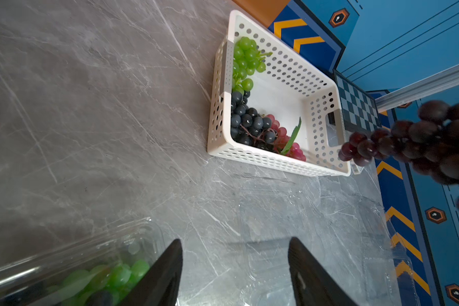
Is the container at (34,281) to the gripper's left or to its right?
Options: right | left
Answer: left
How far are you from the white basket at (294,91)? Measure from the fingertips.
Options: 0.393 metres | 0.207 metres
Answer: 0.393 metres
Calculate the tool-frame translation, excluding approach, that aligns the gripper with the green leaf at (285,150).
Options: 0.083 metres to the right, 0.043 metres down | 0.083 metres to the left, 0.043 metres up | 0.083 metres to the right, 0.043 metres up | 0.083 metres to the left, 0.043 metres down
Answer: 0.083 metres to the right, 0.043 metres down
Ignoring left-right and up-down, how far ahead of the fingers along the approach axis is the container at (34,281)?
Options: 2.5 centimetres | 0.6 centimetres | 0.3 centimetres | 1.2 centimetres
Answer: 2.5 centimetres
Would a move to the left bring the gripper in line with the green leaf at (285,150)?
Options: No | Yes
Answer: No
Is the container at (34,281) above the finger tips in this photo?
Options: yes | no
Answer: no
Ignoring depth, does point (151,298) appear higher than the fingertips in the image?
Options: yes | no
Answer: no
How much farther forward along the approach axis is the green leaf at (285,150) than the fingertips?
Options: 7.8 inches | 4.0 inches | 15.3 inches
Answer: 7.8 inches
